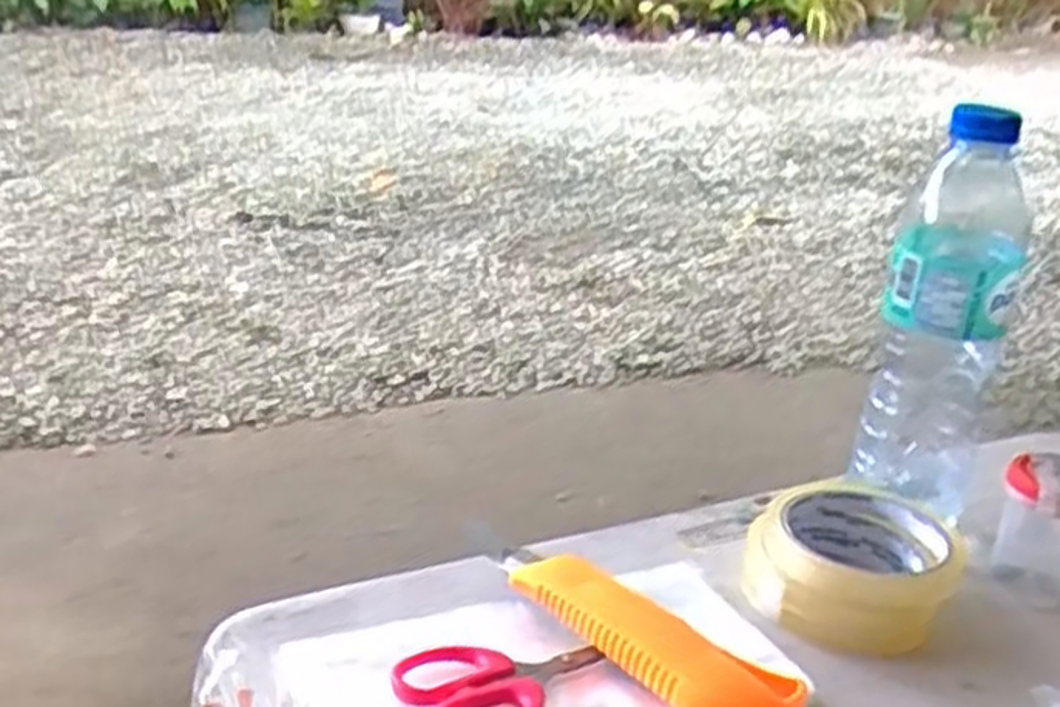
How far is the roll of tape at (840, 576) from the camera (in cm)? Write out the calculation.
Opposite edges: (741, 563), (967, 563)
Physical size ≈ 11.1 cm
Apparent size = 967 - 741 = 226 px
Focal length ≈ 1110 px
Depth = focal length · physical size / apparent size = 1110 · 11.1 / 226 = 54.5 cm
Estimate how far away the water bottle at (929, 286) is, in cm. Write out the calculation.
Opposite edges: (1000, 106), (903, 497)
Physical size ≈ 20.9 cm
Apparent size = √((1000 - 903)² + (497 - 106)²) = 403 px
Depth = focal length · physical size / apparent size = 1110 · 20.9 / 403 = 57.6 cm
